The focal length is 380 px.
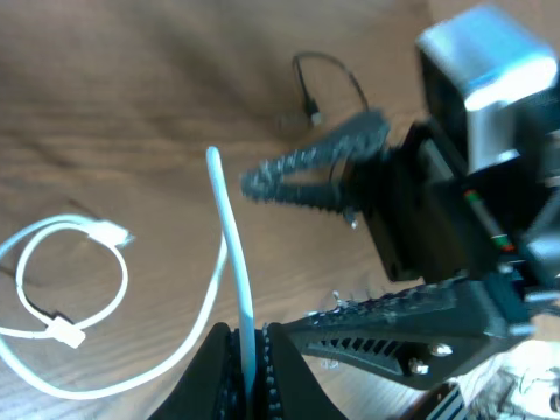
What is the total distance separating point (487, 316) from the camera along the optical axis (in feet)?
0.44

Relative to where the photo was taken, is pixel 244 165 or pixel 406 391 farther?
pixel 406 391

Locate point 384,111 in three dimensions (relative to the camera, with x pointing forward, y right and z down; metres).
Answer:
(0.647, 0.172, -0.164)

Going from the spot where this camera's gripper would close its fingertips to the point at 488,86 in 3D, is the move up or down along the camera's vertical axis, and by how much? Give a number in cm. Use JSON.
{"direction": "up", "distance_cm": 7.1}

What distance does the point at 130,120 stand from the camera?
0.35m

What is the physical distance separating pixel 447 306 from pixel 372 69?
0.59 m

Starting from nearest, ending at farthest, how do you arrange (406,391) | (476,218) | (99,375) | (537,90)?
1. (537,90)
2. (476,218)
3. (99,375)
4. (406,391)

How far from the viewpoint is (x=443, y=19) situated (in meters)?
0.84

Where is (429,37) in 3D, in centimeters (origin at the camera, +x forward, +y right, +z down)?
(13.6, 5.2, -6.0)

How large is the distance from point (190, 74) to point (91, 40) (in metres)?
0.10

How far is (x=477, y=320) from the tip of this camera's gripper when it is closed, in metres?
0.09

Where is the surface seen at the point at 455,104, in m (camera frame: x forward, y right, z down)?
(0.135, 0.060, -0.036)

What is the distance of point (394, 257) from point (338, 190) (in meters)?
0.05

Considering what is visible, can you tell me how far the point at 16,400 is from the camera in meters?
0.26

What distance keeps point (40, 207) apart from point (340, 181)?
23.7cm

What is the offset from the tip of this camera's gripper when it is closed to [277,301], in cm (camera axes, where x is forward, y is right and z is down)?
(32.9, 0.5, 6.8)

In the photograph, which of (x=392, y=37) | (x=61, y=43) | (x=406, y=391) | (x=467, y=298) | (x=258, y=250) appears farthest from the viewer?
(x=392, y=37)

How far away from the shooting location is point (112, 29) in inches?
14.16

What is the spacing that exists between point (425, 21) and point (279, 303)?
0.72 metres

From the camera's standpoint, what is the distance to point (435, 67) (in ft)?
0.45

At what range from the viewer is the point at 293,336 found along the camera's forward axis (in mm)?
146

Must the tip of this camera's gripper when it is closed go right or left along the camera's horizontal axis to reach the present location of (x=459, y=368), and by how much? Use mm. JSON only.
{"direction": "right", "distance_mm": 76}

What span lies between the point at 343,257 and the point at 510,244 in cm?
35.4

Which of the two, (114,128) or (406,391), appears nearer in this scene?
(114,128)

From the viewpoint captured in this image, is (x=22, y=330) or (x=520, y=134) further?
(x=22, y=330)

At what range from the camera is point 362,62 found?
2.091 feet

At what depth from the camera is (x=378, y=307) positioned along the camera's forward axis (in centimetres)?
14.6
